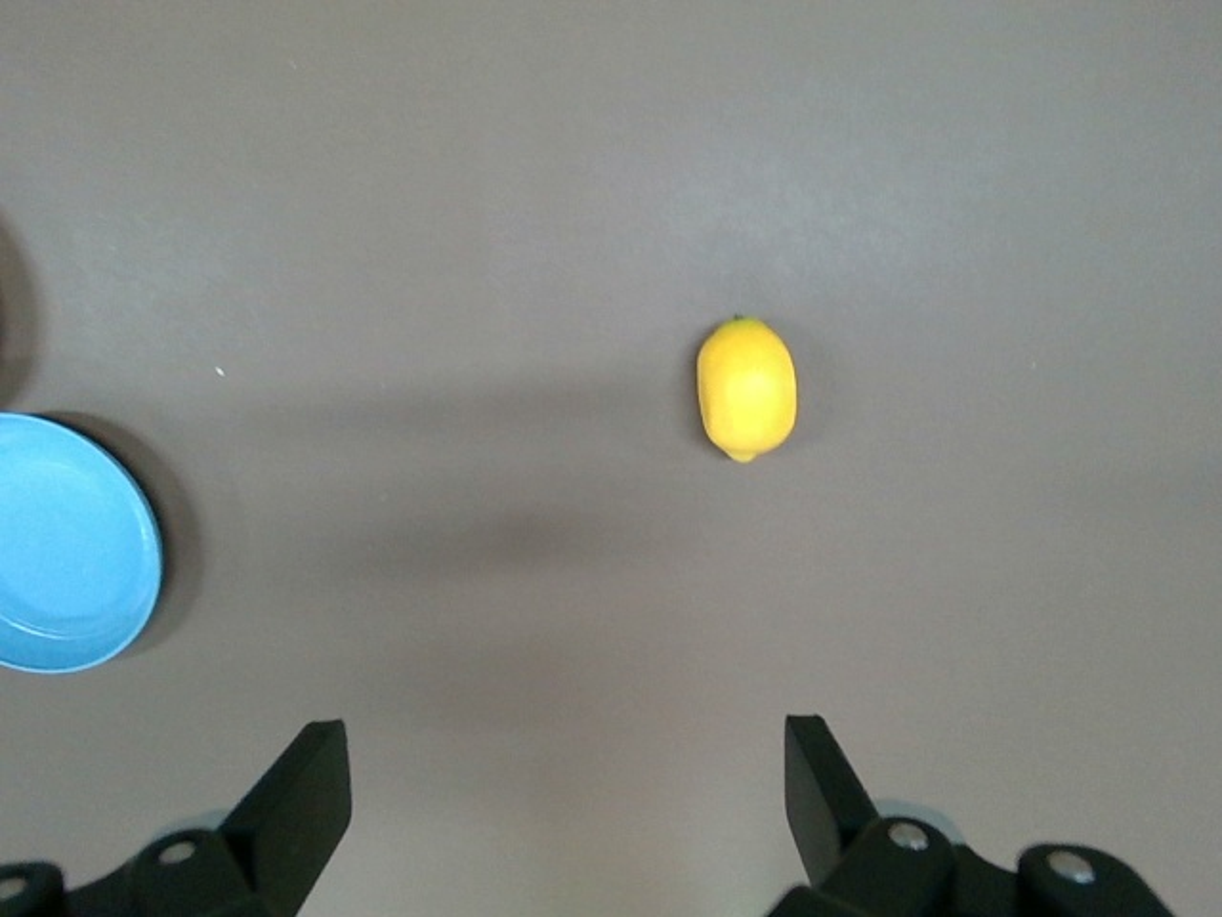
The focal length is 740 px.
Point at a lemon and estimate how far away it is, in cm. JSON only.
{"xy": [745, 363], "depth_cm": 44.2}
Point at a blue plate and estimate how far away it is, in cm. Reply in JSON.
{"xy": [79, 526], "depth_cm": 54.1}
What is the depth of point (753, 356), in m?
0.442
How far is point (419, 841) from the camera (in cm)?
59.6
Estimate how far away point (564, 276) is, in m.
0.493
